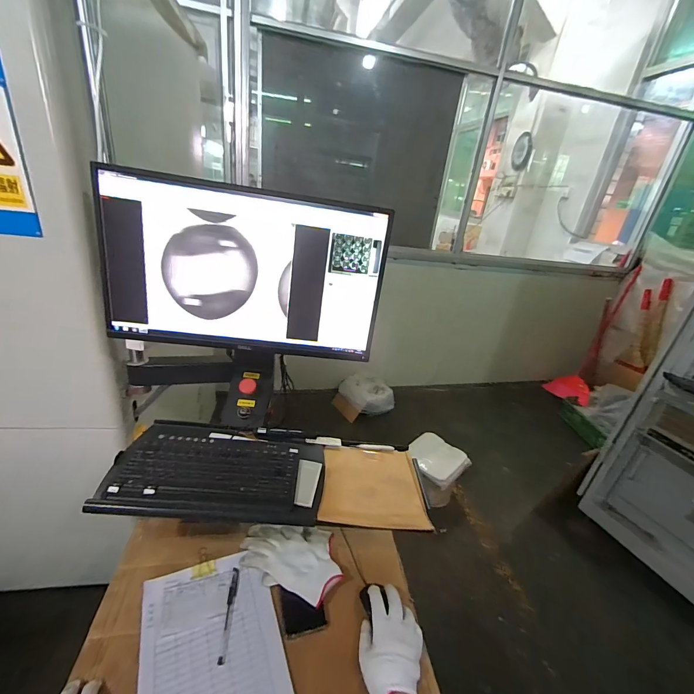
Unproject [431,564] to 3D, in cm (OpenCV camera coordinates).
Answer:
(39.8, 102.3, 159.7)

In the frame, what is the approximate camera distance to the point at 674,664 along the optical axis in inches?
52.99

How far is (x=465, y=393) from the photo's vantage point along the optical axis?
8.561 feet

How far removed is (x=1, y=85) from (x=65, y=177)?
0.146 metres

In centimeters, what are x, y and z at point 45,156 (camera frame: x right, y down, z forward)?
(-55.5, -35.0, 62.5)

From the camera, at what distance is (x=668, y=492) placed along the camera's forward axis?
1.288m

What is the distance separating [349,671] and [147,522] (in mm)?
505

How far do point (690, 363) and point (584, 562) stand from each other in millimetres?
1172

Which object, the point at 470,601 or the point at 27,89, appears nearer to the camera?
the point at 27,89

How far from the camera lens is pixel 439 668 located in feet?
4.538

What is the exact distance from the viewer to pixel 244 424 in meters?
0.804

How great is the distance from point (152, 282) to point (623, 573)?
7.168ft

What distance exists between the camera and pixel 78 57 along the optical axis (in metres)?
0.624

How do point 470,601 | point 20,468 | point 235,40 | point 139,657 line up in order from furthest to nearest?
point 235,40 → point 470,601 → point 20,468 → point 139,657

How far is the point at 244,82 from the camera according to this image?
1.596 meters

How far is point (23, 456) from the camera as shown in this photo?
105.7cm

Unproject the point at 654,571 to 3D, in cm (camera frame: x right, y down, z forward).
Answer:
(127.4, 92.9, 140.8)

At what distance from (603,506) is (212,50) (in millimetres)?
2685

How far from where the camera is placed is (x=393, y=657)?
53.1 cm

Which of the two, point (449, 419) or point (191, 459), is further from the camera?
point (449, 419)

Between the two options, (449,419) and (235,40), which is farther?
(449,419)

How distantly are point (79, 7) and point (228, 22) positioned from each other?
127.7 centimetres

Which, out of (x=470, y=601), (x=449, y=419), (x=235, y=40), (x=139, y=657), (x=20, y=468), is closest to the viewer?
(x=139, y=657)
